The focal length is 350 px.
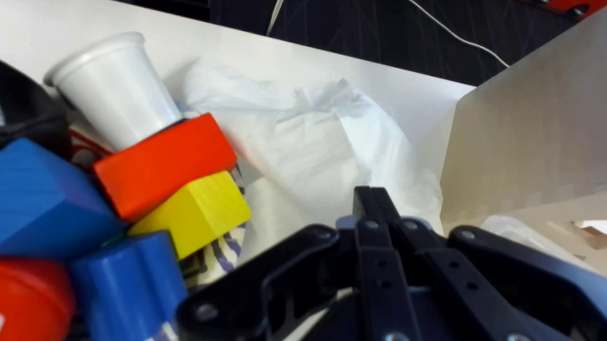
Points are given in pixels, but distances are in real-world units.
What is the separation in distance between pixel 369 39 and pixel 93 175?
4.466 ft

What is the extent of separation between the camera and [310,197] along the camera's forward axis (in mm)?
215

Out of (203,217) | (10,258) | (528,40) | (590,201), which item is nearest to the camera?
(10,258)

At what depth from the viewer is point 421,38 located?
1.47m

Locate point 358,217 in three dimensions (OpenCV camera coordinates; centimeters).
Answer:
(2.1, 1.9, 14.3)

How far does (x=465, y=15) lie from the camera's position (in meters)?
1.59

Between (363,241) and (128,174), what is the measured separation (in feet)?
0.37

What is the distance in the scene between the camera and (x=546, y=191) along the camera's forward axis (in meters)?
0.21

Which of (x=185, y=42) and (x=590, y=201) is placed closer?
(x=590, y=201)

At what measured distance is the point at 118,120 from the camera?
162 millimetres

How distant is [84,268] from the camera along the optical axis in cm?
14.7

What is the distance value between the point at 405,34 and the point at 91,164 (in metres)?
1.48

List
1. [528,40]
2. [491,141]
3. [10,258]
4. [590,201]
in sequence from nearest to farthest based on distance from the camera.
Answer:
[10,258] < [590,201] < [491,141] < [528,40]

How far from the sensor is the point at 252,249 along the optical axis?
0.753ft

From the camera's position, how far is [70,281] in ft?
0.48

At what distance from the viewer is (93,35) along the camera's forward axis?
23.3 centimetres

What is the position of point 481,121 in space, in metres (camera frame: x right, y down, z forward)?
(0.147, -0.042, 0.294)

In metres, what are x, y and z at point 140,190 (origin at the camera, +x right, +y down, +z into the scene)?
(-0.076, 0.009, 0.160)

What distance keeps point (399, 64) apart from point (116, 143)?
4.499 feet

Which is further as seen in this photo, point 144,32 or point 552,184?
point 144,32

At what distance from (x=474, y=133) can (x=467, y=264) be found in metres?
0.23

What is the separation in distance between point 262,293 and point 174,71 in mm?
203
